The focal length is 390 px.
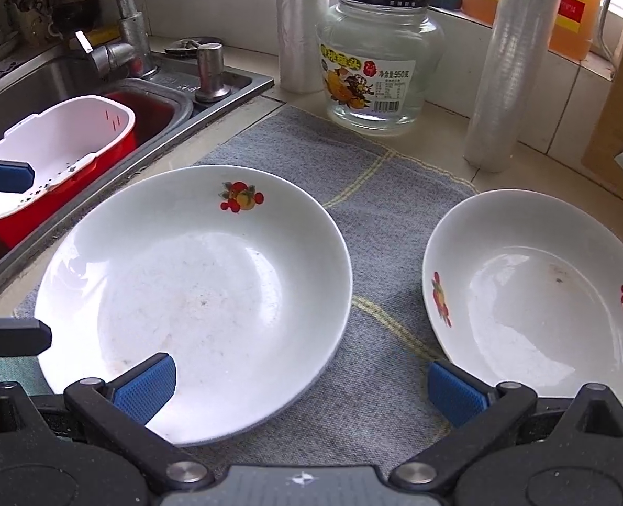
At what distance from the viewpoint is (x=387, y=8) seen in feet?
0.865

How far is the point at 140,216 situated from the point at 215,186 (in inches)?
2.22

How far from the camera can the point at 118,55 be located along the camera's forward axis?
42.3 centimetres

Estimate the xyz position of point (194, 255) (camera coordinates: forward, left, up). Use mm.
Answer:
(250, 77, -1)

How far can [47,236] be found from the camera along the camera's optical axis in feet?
0.863

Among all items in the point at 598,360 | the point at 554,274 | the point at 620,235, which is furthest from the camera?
the point at 620,235

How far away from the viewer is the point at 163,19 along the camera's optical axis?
1.791 ft

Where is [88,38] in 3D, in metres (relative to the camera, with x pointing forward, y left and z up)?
(0.574, 0.422, 0.418)

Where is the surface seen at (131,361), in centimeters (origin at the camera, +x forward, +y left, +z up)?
(19.5, 10.1, -6.0)

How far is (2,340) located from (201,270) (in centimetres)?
15.0

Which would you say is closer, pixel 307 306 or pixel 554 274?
pixel 307 306

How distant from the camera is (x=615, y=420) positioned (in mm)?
64

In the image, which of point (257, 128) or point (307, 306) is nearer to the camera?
point (307, 306)

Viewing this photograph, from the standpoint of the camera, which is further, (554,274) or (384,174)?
(384,174)

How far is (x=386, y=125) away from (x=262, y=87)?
0.153 m

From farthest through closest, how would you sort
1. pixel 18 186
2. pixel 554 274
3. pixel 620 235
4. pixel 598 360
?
1. pixel 620 235
2. pixel 554 274
3. pixel 598 360
4. pixel 18 186

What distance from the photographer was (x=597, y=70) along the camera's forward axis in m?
0.263

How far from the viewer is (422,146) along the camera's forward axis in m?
0.341

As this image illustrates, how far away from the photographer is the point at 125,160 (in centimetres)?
32.6

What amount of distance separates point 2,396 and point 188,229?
19.4 centimetres

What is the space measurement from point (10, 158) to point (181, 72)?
0.842ft

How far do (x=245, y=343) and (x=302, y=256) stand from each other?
2.39 inches

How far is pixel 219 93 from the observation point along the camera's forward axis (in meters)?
0.404
